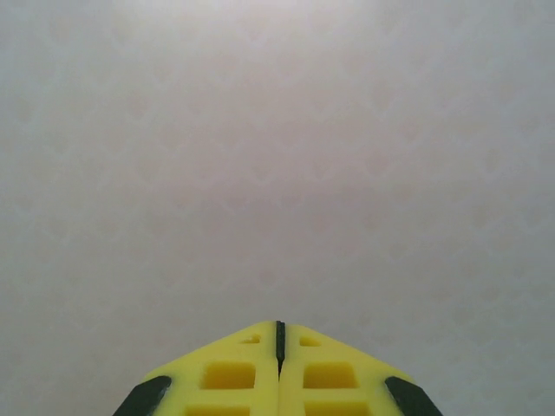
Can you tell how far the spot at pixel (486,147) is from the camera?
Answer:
About 36.6 centimetres.
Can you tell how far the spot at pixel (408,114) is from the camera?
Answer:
About 35.3 centimetres.
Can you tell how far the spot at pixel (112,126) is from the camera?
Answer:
About 36.6 centimetres.
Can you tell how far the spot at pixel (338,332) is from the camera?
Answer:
About 46.3 centimetres.
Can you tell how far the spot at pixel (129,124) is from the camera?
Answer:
About 36.5 centimetres.
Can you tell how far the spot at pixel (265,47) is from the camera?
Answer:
About 33.1 centimetres.
